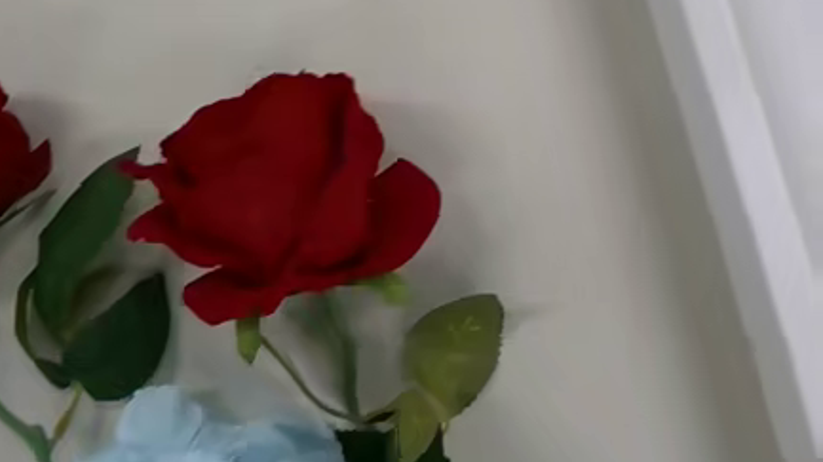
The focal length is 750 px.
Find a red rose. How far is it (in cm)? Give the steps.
Position in the image: (272, 191)
Endpoints: (202, 110), (341, 284)
Size in the image = sqrt((341 - 202)**2 + (284 - 110)**2) = 223 px
True size ~ 6.7 cm
Depth = focal length * true size / size in the image = 750 * 6.7 / 223 = 22.5 cm
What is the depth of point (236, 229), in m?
0.22
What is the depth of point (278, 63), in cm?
28.1
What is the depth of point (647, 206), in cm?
25.1
